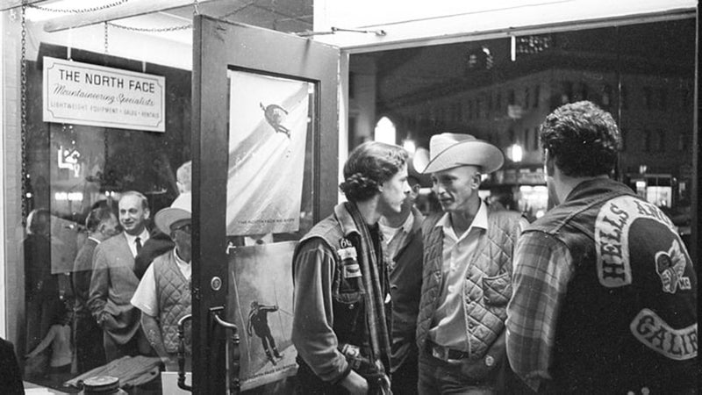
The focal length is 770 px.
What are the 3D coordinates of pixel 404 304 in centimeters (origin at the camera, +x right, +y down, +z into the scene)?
(23, 45, 323)

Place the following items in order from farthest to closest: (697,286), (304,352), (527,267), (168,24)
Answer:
1. (168,24)
2. (304,352)
3. (527,267)
4. (697,286)

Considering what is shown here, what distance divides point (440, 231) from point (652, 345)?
0.95 m

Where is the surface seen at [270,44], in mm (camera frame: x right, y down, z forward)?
(-328, -626, 3160)

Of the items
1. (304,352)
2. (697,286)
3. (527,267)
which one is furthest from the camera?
(304,352)

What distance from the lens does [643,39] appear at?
268 cm

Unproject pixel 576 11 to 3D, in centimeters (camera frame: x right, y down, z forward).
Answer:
(83, -68, 283)

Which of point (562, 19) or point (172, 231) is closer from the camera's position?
point (562, 19)

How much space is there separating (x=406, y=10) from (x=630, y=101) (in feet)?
3.52

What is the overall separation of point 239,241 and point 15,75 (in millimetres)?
2163

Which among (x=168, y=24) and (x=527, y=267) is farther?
(x=168, y=24)

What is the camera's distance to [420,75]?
3.23 m

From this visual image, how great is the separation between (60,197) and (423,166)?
2417 millimetres

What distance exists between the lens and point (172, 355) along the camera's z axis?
4.27 m

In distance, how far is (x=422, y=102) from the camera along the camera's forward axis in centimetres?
319

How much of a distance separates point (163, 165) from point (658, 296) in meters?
2.97

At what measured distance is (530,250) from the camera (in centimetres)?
278

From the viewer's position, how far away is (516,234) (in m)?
2.91

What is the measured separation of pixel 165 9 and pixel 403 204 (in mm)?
1693

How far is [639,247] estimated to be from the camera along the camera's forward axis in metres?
2.50

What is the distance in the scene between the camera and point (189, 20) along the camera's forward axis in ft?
14.1

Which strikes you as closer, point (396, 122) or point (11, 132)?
point (396, 122)

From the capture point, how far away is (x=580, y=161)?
2.67 metres
